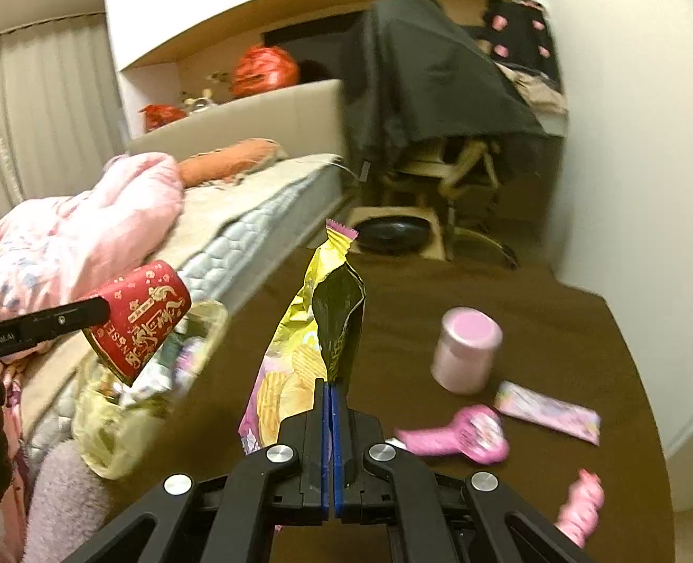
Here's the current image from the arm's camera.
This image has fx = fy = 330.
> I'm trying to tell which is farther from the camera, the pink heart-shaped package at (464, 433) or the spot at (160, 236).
spot at (160, 236)
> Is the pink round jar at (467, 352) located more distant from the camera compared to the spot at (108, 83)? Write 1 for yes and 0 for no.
0
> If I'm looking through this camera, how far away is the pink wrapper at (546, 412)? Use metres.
0.251
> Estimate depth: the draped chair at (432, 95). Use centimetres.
84.6
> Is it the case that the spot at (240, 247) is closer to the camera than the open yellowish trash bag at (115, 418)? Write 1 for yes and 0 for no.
0
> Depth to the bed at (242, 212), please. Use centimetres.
77.4
